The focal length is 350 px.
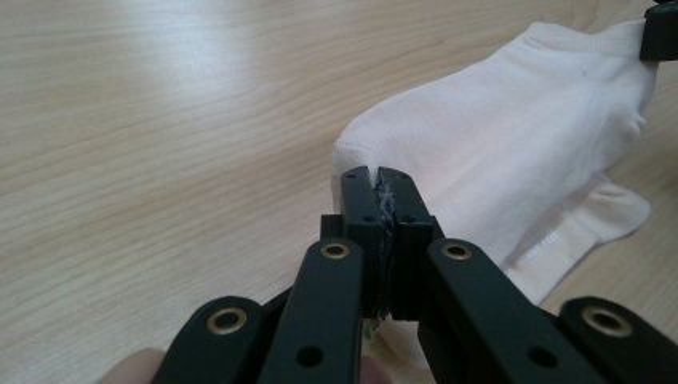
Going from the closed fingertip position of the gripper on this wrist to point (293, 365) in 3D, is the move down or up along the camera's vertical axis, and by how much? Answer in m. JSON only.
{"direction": "down", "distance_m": 0.016}

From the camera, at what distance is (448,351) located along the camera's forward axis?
6.7 cm

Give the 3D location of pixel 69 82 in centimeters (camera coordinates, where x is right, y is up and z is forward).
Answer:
(-14.3, 5.8, 18.3)

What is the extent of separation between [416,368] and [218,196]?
0.358 feet

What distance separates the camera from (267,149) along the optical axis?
180 mm

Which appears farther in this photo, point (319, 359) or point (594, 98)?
point (594, 98)

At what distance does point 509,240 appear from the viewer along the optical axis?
11.8cm

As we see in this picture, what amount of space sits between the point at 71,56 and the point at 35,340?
15.5 cm

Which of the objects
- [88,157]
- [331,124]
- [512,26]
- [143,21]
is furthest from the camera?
[512,26]

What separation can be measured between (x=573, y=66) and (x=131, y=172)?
21.2cm

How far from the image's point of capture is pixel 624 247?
18.4 cm

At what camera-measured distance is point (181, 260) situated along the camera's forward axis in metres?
0.14

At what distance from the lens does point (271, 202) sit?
0.16 m

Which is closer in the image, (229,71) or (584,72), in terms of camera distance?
(584,72)

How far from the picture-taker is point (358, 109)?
0.21 meters

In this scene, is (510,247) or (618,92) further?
(618,92)

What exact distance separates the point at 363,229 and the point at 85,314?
0.11 m

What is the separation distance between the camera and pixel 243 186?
0.17 metres

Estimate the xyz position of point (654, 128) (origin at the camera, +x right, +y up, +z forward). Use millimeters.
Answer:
(231, 46, 252)

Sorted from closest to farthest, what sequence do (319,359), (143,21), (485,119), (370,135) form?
(319,359) < (370,135) < (485,119) < (143,21)

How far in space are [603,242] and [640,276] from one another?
2.2 centimetres

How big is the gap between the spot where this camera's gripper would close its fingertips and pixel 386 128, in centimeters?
3.0

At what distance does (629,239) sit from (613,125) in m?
0.07

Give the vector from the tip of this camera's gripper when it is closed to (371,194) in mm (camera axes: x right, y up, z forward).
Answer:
(-1, 7, -22)

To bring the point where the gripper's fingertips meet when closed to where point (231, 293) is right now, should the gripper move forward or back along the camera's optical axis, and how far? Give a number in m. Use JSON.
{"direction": "forward", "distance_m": 0.022}

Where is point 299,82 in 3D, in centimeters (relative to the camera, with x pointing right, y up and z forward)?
(-2.4, 6.8, 21.4)

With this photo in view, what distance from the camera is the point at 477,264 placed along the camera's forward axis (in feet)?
0.23
